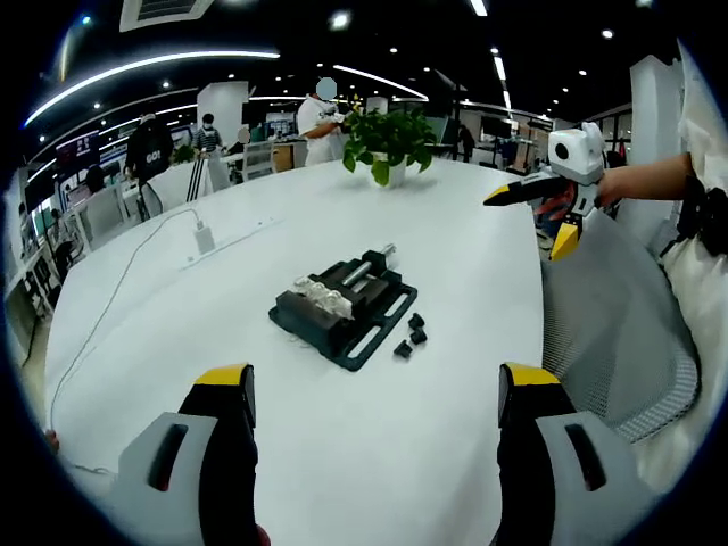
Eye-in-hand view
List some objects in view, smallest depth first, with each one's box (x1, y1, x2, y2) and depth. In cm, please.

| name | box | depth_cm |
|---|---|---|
| small black block | [394, 340, 413, 359] | 23.2 |
| small black block | [411, 328, 428, 345] | 24.4 |
| black bench vise | [268, 245, 417, 371] | 28.2 |
| white power adapter | [195, 220, 215, 255] | 39.7 |
| green potted plant | [344, 110, 436, 187] | 72.5 |
| green potted plant | [172, 144, 195, 164] | 219.6 |
| white office chair | [241, 141, 275, 182] | 288.7 |

